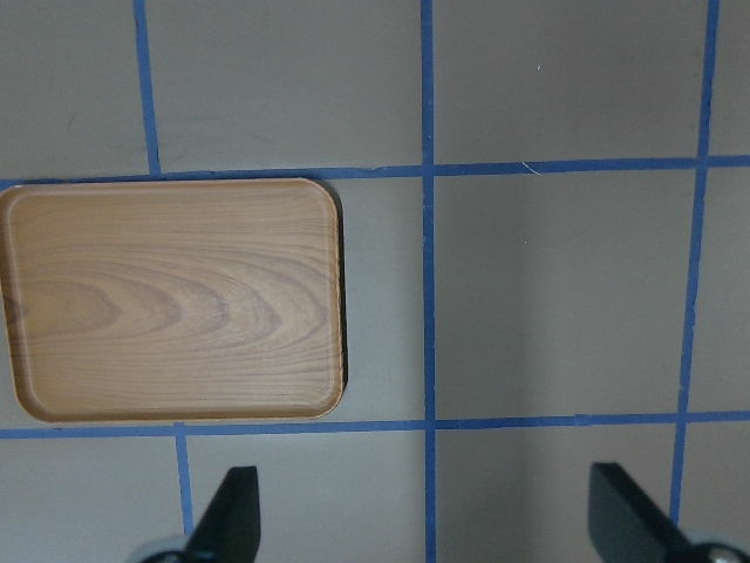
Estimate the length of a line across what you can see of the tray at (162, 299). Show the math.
Actual span ≈ 22.5 cm
Edges: (169, 182), (174, 418)
Span in the image = √((174 - 169)² + (418 - 182)²) = 236 px
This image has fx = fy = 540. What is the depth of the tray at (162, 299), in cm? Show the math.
Distance from the camera = focal length × actual span / span in the image = 540 × 22.5 / 236 = 51.5 cm
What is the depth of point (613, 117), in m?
0.472
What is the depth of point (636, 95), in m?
0.469
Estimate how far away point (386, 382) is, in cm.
51.6
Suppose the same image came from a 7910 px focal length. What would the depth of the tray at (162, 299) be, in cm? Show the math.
Distance from the camera = focal length × actual span / span in the image = 7910 × 22.5 / 236 = 754.1 cm
